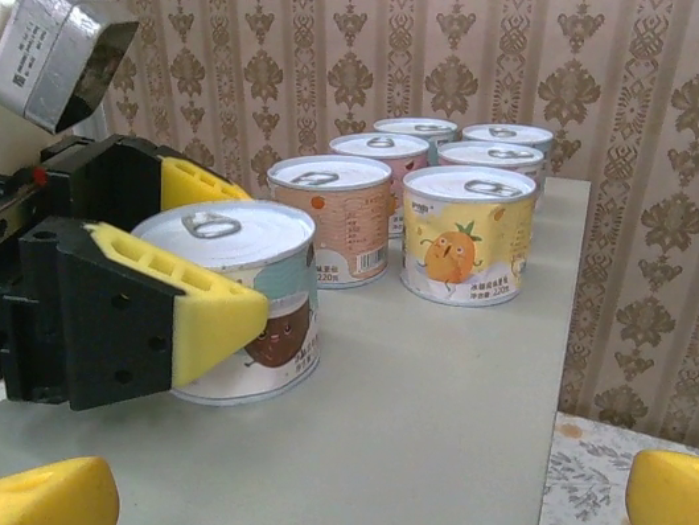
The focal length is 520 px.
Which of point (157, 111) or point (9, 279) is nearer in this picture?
point (9, 279)

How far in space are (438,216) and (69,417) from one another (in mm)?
193

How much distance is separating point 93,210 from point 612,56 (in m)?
0.566

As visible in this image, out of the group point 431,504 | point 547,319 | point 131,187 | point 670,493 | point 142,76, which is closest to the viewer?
point 670,493

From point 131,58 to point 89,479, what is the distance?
91.7 centimetres

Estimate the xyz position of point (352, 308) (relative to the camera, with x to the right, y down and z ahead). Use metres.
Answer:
(0.002, 0.026, 0.286)

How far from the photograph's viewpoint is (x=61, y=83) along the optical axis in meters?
0.164

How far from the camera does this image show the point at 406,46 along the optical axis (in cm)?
66.1

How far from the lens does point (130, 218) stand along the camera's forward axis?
9.85 inches

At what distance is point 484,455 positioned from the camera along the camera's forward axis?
0.182 m

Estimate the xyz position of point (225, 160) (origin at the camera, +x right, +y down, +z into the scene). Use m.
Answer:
(-0.202, -0.165, 0.855)

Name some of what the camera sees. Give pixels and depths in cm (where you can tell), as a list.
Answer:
- pink-orange can [325,220]
- held can [263,277]: 19.3 cm
- yellow-labelled can [468,237]: 27.1 cm

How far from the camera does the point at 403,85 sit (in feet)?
2.233

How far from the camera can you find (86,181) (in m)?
0.209

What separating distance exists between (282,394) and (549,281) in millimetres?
189

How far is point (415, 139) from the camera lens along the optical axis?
40.7 cm

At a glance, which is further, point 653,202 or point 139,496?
point 653,202

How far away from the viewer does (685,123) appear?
555mm
